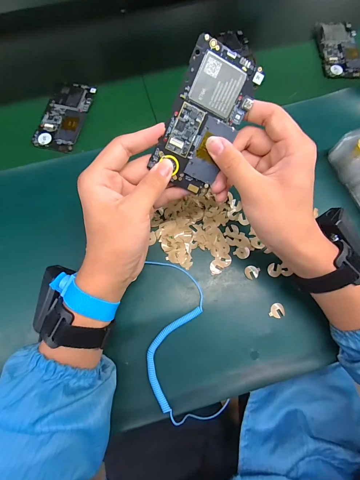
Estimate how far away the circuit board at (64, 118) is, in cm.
39.5
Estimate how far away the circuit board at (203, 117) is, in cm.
23.8
